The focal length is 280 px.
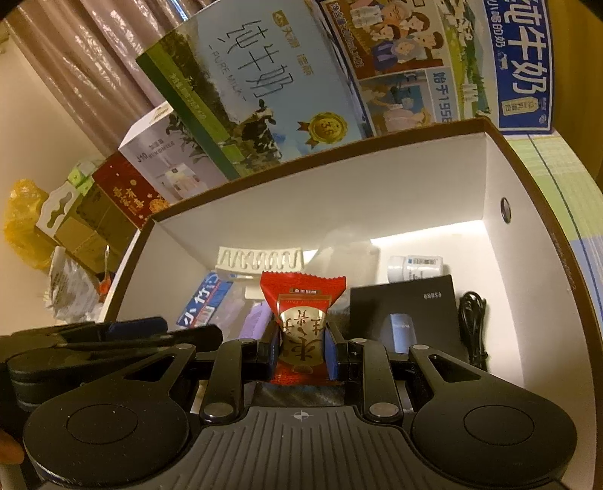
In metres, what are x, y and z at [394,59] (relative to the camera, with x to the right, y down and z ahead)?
(0.108, -0.232, 0.252)

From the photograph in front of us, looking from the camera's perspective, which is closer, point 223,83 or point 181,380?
point 181,380

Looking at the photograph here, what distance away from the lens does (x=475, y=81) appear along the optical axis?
0.240 metres

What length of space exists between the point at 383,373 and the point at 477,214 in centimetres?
23.2

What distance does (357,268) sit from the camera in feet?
0.893

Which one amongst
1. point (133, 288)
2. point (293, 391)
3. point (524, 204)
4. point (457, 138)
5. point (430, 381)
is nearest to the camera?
point (430, 381)

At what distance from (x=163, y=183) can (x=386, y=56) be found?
36.9 centimetres

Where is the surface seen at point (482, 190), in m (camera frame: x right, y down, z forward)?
(0.161, -0.062, 0.208)

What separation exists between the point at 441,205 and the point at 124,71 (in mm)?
1518

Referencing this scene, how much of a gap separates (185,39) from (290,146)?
0.189 m

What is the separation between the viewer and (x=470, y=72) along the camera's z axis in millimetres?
233

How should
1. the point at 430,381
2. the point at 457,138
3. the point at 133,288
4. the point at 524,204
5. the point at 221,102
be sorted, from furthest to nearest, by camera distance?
the point at 221,102
the point at 133,288
the point at 457,138
the point at 524,204
the point at 430,381

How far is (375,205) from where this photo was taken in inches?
9.50

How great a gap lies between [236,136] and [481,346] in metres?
0.347

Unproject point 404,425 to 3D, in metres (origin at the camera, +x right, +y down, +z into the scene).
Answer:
(0.024, 0.037, 0.053)

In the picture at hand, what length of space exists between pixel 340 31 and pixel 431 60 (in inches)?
4.32

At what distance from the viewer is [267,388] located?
213 millimetres

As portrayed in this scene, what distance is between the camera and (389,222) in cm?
25.8

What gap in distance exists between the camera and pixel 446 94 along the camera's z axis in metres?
0.270

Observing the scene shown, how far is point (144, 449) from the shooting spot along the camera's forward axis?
0.039 metres

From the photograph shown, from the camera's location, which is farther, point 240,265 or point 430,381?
point 240,265

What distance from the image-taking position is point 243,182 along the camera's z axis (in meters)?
0.234

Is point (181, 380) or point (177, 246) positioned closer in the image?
point (181, 380)
